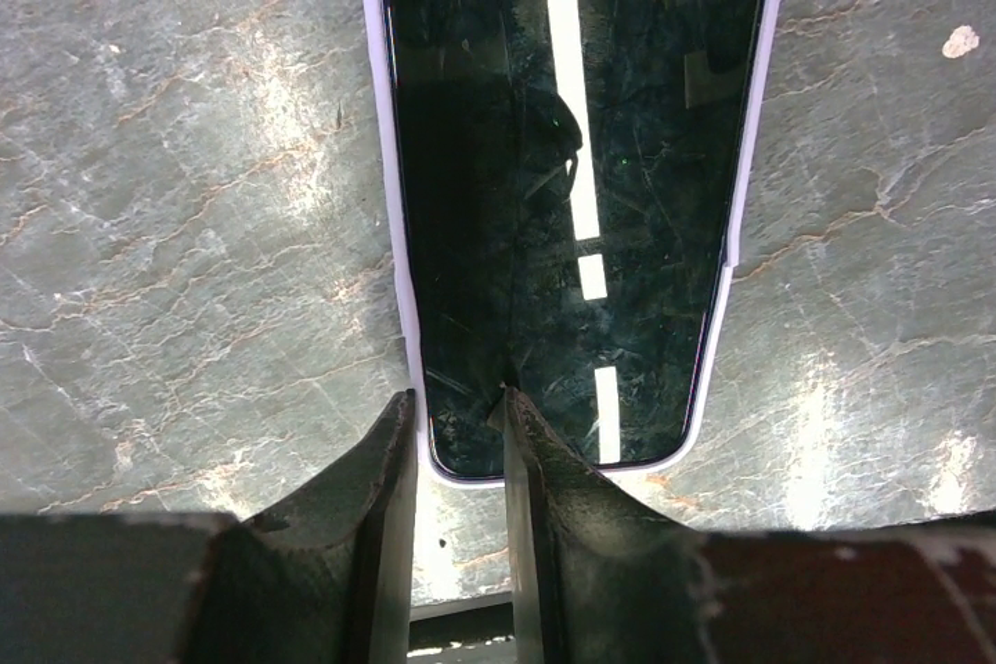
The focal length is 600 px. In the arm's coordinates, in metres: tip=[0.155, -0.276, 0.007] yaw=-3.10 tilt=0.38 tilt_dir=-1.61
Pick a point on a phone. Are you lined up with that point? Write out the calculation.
Phone: pixel (570, 109)
Spot straight below the gripper: (464, 407)
Error right in the image ≈ 0.021 m
Error up in the image ≈ 0.070 m
Image right, in the arm's axes = (cos(yaw), sin(yaw)) = (cos(-3.10), sin(-3.10)) = (-0.999, -0.042)
Image up, in the arm's axes = (-sin(yaw), cos(yaw)) = (0.042, -0.999)
Move = error right × image right + error up × image up = 0.021 × (-0.999, -0.042) + 0.070 × (0.042, -0.999) = (-0.018, -0.071) m
New position = tip + move = (0.155, -0.276) + (-0.018, -0.071) = (0.137, -0.347) m
Length of the move = √((-0.018)² + (-0.071)²) = 0.073 m
Lined up (within 0.02 m)? 0.073 ≥ 0.02, so no
